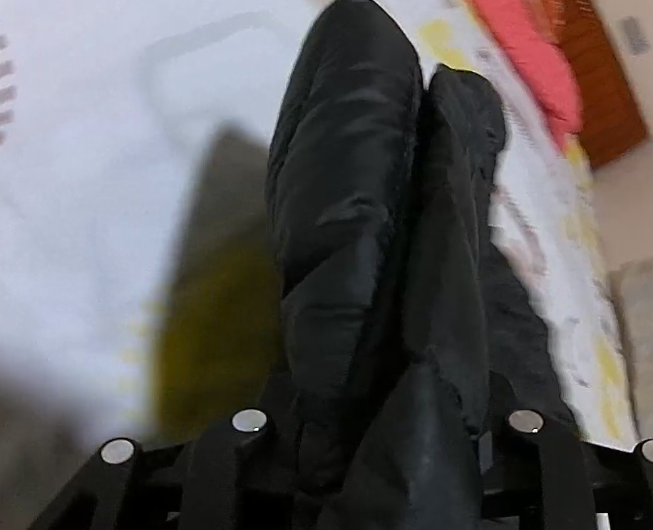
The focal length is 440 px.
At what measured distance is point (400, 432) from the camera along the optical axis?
0.068 metres

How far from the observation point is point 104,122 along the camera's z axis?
0.527ft

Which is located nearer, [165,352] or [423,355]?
[423,355]

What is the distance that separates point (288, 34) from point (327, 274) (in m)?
0.251

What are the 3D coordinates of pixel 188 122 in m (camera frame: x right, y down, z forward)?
(-0.068, -0.067, 0.196)

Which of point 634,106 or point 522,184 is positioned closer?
point 522,184

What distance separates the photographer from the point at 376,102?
11.3 cm

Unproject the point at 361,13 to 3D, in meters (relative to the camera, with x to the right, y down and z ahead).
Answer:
(0.010, -0.085, 0.131)

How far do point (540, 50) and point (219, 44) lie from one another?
4.171 feet

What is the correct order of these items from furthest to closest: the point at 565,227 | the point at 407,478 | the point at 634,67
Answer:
the point at 634,67 → the point at 565,227 → the point at 407,478

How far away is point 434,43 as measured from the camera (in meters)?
0.573

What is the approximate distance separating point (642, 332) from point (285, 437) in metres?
1.301

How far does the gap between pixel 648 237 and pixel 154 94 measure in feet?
5.266

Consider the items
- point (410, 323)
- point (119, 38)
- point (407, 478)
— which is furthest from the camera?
point (119, 38)

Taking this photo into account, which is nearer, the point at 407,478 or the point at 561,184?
the point at 407,478

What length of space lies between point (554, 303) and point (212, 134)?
1.968 ft

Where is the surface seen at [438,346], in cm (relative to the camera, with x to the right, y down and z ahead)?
(2.1, 1.6, 8.1)

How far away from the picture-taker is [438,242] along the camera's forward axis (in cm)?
9.6

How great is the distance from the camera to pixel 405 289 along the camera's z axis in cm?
9.2

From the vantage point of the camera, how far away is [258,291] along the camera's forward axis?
0.665ft

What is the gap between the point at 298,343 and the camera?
9.2 cm

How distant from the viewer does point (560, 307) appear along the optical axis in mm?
645
